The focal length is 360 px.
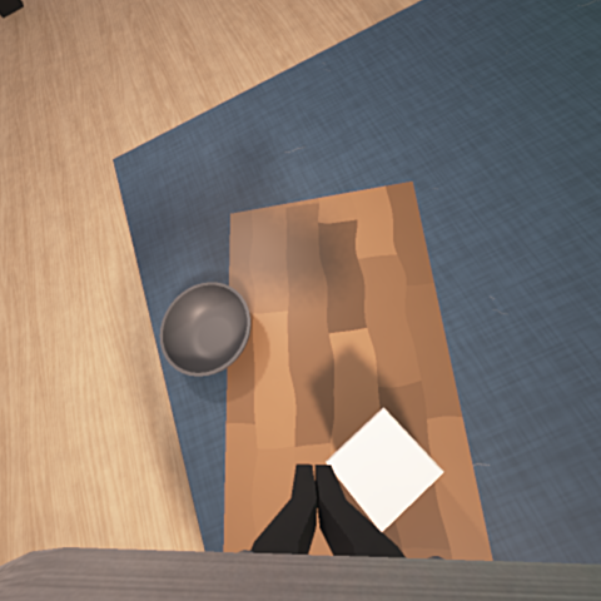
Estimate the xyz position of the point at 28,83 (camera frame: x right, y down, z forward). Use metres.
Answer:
(-1.494, -1.191, 1.884)

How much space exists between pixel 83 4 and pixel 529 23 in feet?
8.751

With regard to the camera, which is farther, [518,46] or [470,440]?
[518,46]

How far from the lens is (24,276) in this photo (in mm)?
1401

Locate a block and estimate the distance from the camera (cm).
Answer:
[383,468], 23.2 cm

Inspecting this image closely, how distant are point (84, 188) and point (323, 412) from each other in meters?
1.630

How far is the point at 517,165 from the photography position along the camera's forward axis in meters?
0.375

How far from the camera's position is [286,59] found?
1533 mm

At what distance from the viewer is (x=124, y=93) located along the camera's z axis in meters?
1.680

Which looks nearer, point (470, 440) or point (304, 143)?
point (470, 440)

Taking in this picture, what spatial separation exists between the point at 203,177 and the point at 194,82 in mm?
1467

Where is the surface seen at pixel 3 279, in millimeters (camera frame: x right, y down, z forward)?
(-1224, -86, 1417)

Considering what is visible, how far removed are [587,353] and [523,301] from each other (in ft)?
0.199

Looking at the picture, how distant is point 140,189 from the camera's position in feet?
1.537

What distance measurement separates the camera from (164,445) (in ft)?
3.469

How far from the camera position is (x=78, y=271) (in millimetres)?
1355

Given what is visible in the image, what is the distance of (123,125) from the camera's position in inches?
62.96

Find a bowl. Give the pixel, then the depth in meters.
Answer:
(205,329), 0.373 meters

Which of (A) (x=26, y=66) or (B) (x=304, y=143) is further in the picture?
(A) (x=26, y=66)
